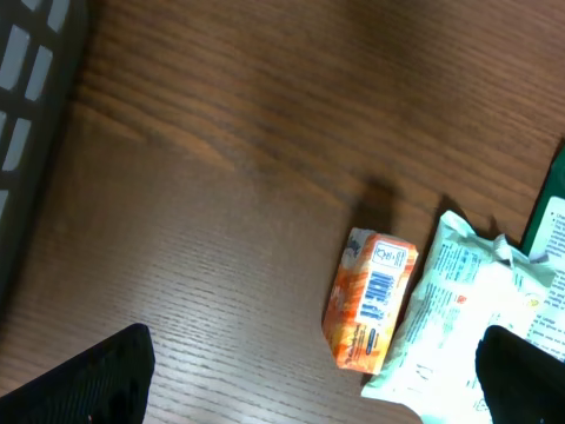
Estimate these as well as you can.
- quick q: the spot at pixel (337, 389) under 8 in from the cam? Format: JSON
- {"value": false}
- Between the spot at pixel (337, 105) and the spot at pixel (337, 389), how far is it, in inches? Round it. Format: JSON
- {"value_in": 7}
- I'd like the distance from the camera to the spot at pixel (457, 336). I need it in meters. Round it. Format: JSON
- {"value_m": 0.23}
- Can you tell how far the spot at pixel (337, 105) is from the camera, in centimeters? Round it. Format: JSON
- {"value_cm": 25}
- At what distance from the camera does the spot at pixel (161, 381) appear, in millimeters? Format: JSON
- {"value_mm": 252}
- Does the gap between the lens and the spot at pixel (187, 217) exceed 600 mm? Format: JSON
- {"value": false}
